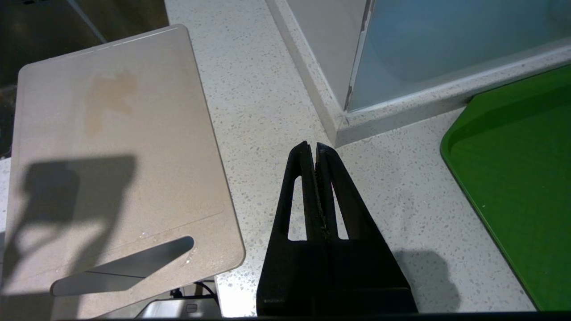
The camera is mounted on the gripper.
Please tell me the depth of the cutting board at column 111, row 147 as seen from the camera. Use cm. 35.6 centimeters
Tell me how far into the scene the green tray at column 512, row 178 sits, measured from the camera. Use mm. 316 millimeters
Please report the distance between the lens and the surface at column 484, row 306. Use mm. 269 millimeters
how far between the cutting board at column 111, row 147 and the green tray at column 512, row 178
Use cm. 47.1 centimeters
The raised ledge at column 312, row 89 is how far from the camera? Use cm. 35.9 centimeters
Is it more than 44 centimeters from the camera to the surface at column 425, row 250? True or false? false
